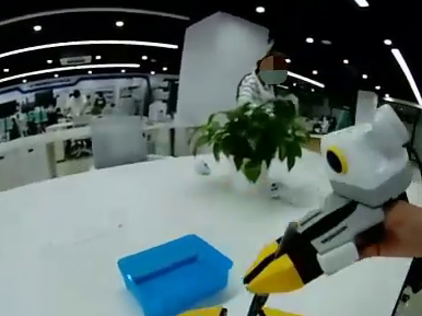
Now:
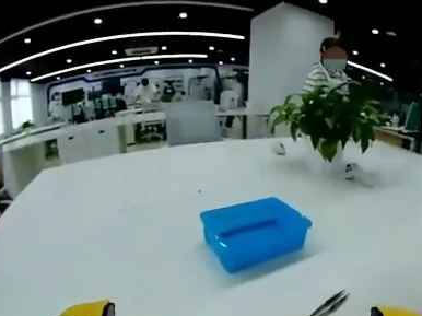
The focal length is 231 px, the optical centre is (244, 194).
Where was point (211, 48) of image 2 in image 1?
[144, 58]
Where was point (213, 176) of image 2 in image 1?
[135, 205]
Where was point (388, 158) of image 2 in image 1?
[315, 171]
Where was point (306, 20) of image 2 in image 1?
[241, 29]
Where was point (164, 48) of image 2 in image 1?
[98, 58]
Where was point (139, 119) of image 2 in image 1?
[68, 135]
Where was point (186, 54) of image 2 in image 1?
[119, 63]
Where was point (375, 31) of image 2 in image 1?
[310, 39]
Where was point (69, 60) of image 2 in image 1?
[6, 69]
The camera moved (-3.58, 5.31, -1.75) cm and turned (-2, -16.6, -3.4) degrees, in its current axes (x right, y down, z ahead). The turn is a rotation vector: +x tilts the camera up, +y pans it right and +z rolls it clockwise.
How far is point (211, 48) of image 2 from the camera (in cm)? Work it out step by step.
Match in image 1: (144, 58)
Lens distortion: too large to triangulate
Depth ≈ 470.0 cm
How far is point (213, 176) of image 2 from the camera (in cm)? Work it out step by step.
Match in image 1: (135, 205)
Lens distortion: too large to triangulate
Depth ≈ 72.2 cm
